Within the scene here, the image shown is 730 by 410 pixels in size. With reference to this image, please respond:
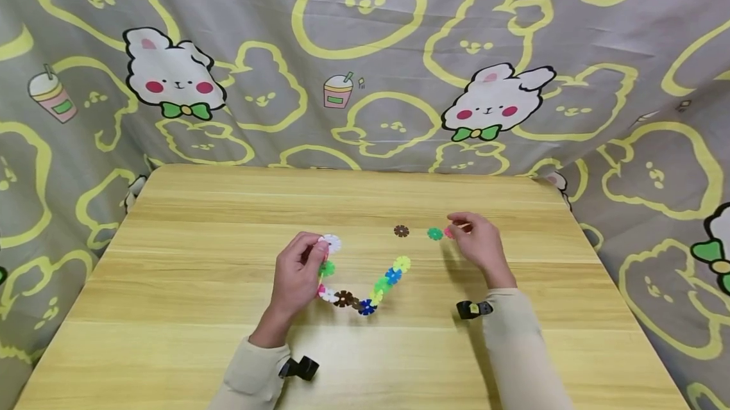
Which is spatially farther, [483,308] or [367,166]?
[367,166]

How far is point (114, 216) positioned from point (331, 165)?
1.543 feet

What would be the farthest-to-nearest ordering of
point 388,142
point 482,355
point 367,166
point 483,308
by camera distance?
1. point 367,166
2. point 388,142
3. point 482,355
4. point 483,308

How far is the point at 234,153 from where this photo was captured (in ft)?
2.275

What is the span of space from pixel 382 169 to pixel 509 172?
0.327 m

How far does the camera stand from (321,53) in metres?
0.488

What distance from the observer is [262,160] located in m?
0.714

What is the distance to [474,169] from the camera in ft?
2.506

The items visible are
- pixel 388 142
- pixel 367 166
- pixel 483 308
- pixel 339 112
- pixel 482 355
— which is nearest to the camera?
pixel 483 308

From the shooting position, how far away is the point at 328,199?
2.226 ft

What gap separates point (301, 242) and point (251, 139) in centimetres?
38.2

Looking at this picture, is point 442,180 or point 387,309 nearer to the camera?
point 387,309

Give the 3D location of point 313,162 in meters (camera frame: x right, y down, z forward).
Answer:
(-0.128, -0.118, 0.729)

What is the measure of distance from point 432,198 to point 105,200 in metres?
0.681

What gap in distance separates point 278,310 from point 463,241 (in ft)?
1.046

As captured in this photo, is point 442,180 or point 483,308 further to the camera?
point 442,180

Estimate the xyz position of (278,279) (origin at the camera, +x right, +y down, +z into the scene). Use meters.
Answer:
(-0.116, 0.112, 0.398)

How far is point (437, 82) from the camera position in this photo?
0.565 metres

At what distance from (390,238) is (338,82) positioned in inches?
14.04

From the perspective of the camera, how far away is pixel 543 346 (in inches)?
16.39

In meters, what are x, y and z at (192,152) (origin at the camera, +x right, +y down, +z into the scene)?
(-0.409, -0.137, 0.682)

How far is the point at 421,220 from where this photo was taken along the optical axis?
0.676m

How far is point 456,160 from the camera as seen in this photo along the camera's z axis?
29.10 inches
